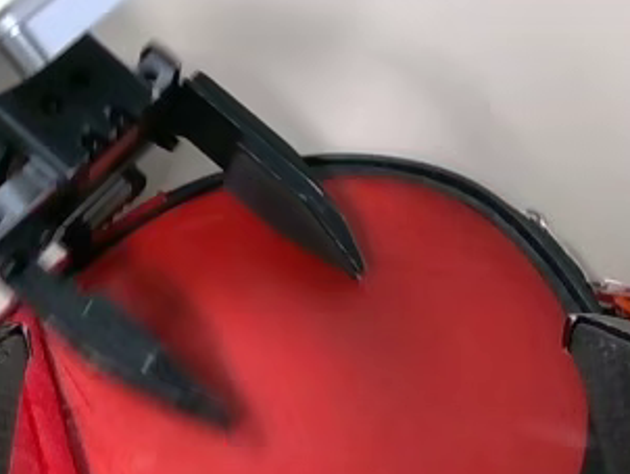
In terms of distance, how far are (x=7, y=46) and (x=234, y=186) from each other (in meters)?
0.103

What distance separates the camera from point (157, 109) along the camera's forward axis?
229 millimetres

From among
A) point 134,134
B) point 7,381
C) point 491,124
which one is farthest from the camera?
point 491,124

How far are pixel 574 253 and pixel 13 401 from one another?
0.756ft

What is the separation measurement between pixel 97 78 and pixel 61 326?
6.8 cm

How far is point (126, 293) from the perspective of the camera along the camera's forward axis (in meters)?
0.255

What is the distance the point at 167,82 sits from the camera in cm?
22.5

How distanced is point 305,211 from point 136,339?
0.061 m

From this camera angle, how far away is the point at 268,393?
24.2cm

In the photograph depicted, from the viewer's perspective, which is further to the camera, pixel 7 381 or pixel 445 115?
pixel 445 115

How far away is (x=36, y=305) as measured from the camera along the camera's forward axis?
0.219m

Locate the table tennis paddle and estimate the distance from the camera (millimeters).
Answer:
(391, 427), 238 millimeters

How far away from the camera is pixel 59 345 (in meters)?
0.242

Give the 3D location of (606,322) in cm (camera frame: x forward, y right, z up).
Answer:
(10.5, 3.5, -1.1)

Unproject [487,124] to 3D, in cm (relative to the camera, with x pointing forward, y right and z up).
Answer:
(31.3, 6.2, 4.1)

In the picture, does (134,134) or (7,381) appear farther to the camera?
(134,134)

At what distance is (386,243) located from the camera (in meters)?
0.262

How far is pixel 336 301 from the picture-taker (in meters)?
0.254
